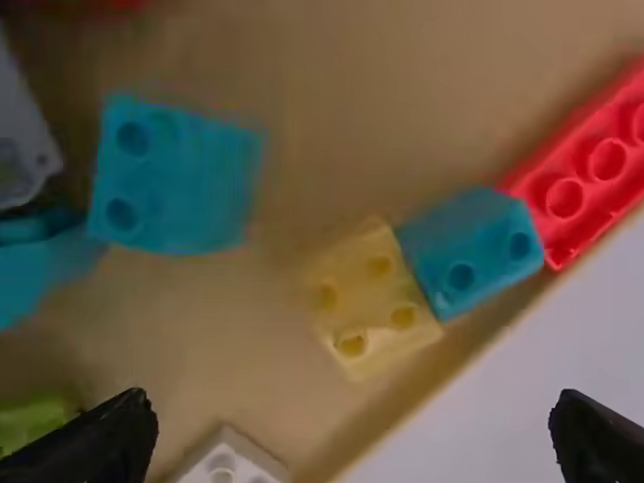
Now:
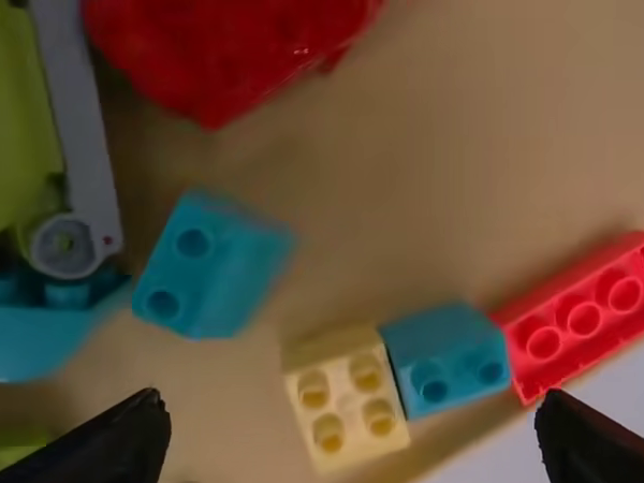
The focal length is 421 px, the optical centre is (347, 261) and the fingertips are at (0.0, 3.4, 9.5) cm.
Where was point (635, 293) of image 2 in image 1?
out of view
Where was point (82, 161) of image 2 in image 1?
out of view
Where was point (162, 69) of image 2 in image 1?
out of view
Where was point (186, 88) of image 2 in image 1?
out of view
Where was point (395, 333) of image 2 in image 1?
[411, 230]
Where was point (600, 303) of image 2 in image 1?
[623, 138]
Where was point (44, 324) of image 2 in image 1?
[5, 266]
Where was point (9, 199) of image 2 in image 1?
out of view
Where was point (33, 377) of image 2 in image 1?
[12, 320]
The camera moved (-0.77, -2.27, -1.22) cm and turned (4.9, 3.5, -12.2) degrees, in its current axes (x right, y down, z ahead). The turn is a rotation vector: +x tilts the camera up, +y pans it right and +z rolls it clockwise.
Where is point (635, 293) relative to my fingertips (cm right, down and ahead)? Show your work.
Match in image 1: out of view, so can't triangulate
Estimated depth ≈ 14.1 cm
Right of the camera ≈ 9.8 cm
Down from the camera ≈ 1.1 cm
From the fingertips = (right, down, depth) − fingertips = (9.8, 1.1, 14.1) − (0.0, 3.4, 9.5) = (9.8, -2.3, 4.6) cm
Would closing now pinch that exact spot? no
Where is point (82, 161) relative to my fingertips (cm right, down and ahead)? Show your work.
Match in image 1: out of view, so can't triangulate
Estimated depth ≈ 9.1 cm
Right of the camera = (x − centre x) × depth ÷ focal length = (82 − 347) × 9.1 ÷ 421 = -5.7 cm
Down from the camera = (y − centre y) × depth ÷ focal length = (161 − 261) × 9.1 ÷ 421 = -2.2 cm
From the fingertips = (right, down, depth) − fingertips = (-5.7, -2.2, 9.1) − (0.0, 3.4, 9.5) = (-5.7, -5.6, -0.4) cm
Would closing now pinch that exact spot? no
